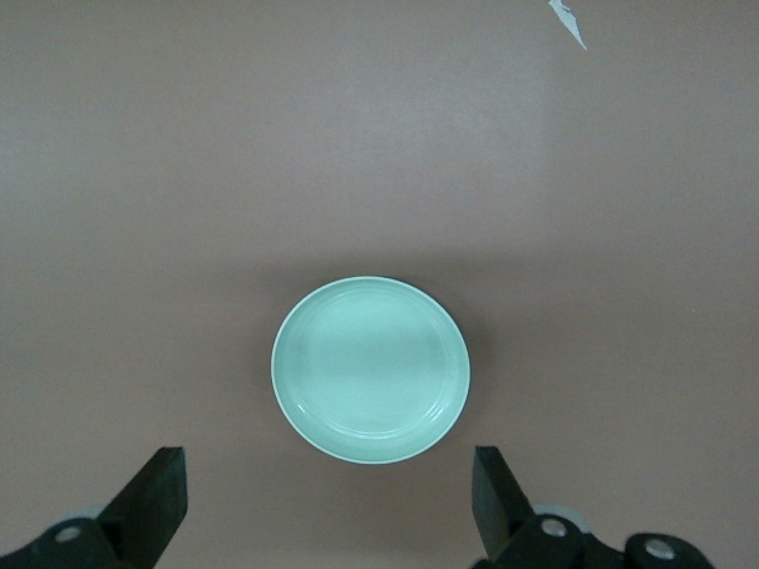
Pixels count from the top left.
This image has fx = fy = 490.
**Question:** gripper has to go left to reach the white scrap located at (567, 20)?
**Answer:** no

**Question:** gripper has to go left to reach the green plate located at (370, 371)?
**Answer:** no

**Question:** In camera terms, does the TCP go up or down to point at the white scrap located at (567, 20)?
**Answer:** up

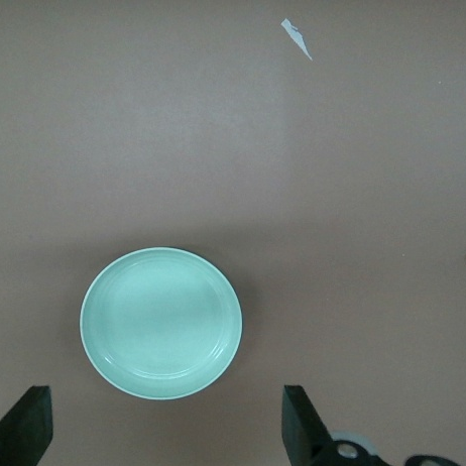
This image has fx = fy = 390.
**Question:** gripper has to go left to reach the empty green plate located at (161, 322)?
**Answer:** yes

